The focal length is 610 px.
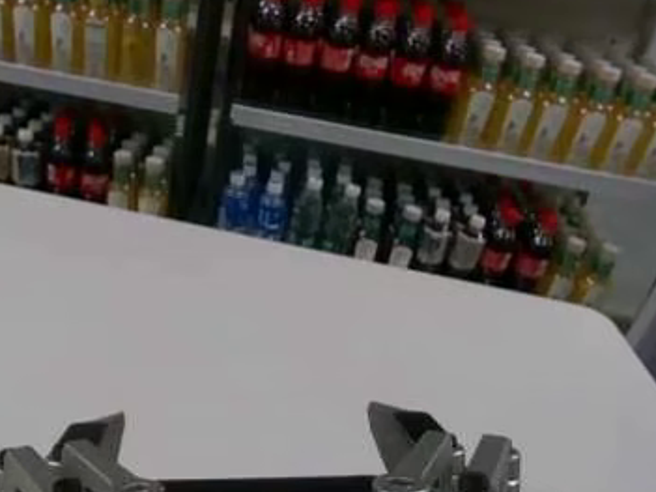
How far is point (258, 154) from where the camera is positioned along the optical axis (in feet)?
4.88

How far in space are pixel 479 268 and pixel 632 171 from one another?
345mm

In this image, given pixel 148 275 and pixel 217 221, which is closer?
pixel 148 275

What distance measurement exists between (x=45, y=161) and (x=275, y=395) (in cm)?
112.0

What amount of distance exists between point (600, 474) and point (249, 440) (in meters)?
0.23

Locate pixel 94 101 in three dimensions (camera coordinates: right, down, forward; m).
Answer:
(-0.561, -0.346, 1.423)

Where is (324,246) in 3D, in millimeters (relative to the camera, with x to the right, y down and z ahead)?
(-14, 2, 1379)

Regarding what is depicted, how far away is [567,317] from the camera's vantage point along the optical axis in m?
0.59

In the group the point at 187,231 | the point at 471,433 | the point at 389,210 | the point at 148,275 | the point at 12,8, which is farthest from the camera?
the point at 389,210

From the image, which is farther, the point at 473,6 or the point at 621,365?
the point at 473,6

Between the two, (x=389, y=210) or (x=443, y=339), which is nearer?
(x=443, y=339)

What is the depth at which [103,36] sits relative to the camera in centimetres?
120.2

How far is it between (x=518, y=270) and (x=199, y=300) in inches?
41.19

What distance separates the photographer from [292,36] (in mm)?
1225

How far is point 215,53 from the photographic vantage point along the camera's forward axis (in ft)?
3.70

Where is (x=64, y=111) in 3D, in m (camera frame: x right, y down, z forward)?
(-0.594, -0.304, 1.326)

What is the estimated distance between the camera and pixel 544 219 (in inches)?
54.96

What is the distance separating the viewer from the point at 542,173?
51.56 inches

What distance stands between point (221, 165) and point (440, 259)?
51.3 centimetres

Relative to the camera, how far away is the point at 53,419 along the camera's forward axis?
13.19 inches

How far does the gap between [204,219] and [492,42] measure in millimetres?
680

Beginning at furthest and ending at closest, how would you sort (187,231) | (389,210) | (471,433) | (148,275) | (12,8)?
(389,210)
(12,8)
(187,231)
(148,275)
(471,433)

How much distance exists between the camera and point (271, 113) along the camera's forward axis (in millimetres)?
1236
